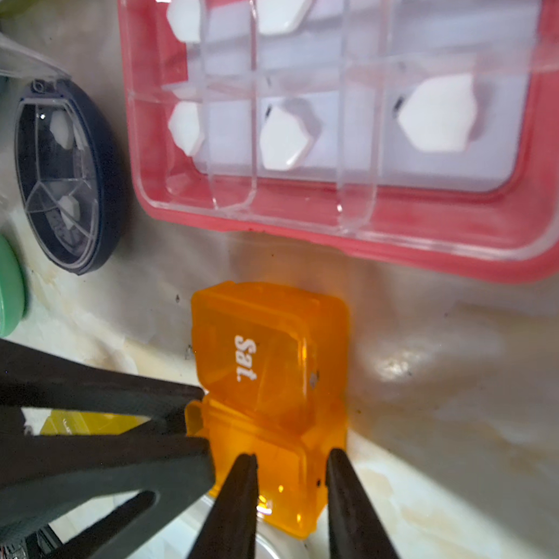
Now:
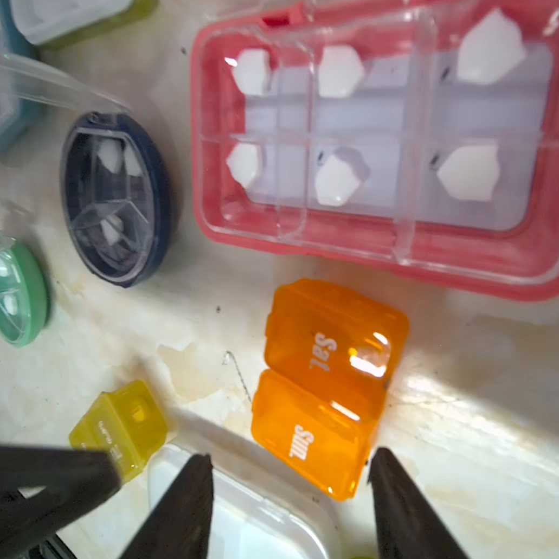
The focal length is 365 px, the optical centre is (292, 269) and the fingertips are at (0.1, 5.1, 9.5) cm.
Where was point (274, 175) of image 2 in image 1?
[218, 139]
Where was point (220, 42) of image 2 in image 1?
out of view
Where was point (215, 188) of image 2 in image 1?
[160, 159]
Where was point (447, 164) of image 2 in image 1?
[409, 105]
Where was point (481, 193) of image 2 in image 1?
[452, 140]
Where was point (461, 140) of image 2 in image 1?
[427, 72]
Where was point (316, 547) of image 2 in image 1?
out of view
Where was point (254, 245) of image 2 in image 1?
[196, 222]
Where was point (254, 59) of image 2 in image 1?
out of view
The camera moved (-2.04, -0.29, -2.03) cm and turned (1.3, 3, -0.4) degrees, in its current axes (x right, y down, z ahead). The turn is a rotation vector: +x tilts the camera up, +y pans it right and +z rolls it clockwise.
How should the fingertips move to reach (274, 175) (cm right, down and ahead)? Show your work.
In image 1: (218, 139)
Lens distortion: small
Corrected for the turn = (218, 139) rotated by (-1.3, -3, 0.4) degrees = (199, 146)
Disparity in x = 199 - 274 = -75 px
Pixels from centre = 199 - 292 = -93 px
Depth = (focal length * move right - pixels from centre * move ahead) / disparity = (365 * (-2.04) - (-93) * (-2.03)) / (-75) = (-744.6 - 188.79) / (-75) = -933.39 / (-75) = 12.4 cm
Right of the camera ~ -0.6 cm
Down from the camera ~ -3.0 cm
Offset = (right, down, depth) - fingertips = (-0.6, -3.0, 12.4) - (0.1, 5.1, 9.5) = (-0.7, -8.1, 2.9) cm
Between the fingers? no
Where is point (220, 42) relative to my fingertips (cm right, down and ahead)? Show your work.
In image 1: out of view, so can't triangulate
Estimated depth ~ 11.9 cm
Right of the camera ~ -2.3 cm
Down from the camera ~ -6.9 cm
Offset = (right, down, depth) - fingertips = (-2.3, -6.9, 11.9) - (0.1, 5.1, 9.5) = (-2.4, -12.0, 2.4) cm
Between the fingers? no
